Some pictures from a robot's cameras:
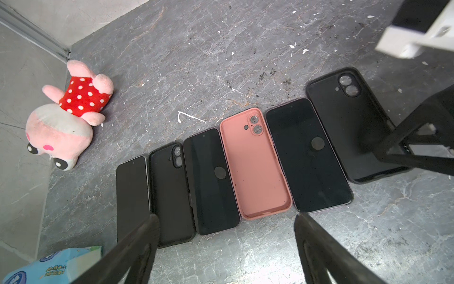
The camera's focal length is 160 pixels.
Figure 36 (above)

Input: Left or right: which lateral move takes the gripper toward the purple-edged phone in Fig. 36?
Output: right
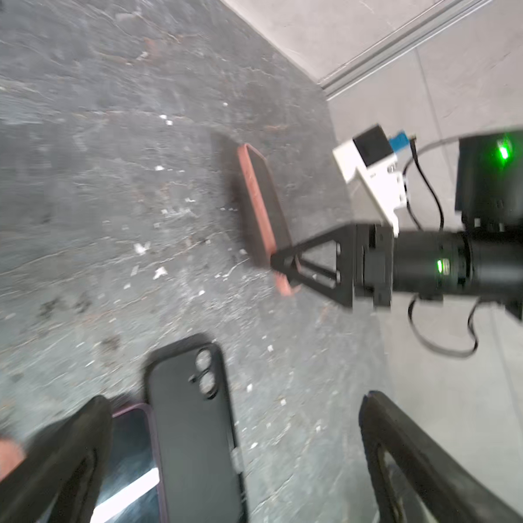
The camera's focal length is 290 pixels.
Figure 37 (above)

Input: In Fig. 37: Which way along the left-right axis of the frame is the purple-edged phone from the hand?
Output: left
